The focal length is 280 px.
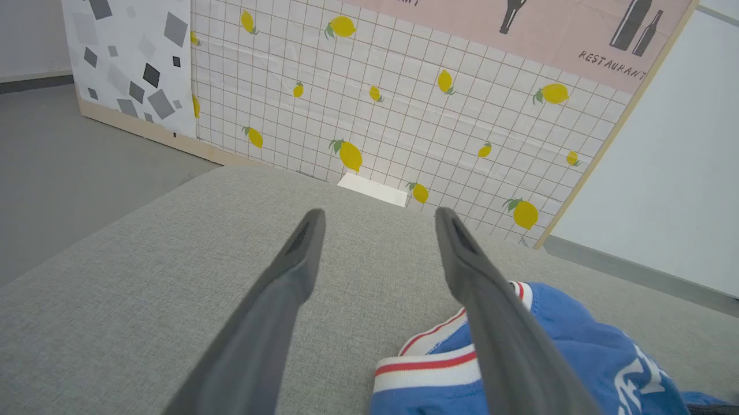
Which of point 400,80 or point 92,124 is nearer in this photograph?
point 400,80

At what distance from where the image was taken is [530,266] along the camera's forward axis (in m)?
0.342

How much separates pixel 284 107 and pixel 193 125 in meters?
0.348

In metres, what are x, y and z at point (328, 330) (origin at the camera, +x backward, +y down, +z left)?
(-0.208, 0.097, 0.029)

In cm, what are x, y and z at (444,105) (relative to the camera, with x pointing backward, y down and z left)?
(-73.5, -24.2, -19.8)

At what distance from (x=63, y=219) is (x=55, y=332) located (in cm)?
71.9

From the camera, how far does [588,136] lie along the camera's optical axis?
2.267 feet

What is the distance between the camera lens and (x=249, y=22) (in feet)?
2.449

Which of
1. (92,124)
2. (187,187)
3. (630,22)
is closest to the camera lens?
(187,187)

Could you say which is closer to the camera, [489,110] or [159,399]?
[159,399]

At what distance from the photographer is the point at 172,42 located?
81.3 cm

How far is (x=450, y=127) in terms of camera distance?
2.484 ft

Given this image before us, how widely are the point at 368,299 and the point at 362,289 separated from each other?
11 mm

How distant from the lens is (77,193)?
0.722 metres

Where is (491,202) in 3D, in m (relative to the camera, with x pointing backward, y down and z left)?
(-0.824, 0.011, -0.358)

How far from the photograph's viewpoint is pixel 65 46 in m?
1.150

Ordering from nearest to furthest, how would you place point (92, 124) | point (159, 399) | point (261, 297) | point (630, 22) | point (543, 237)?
point (261, 297) < point (159, 399) < point (630, 22) < point (543, 237) < point (92, 124)

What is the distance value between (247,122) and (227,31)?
0.252 meters

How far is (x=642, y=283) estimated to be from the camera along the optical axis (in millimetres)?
908

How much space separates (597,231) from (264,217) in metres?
1.113

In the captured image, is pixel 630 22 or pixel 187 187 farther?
pixel 630 22

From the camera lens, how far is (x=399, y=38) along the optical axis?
689mm

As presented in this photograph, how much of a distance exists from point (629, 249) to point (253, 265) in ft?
4.075
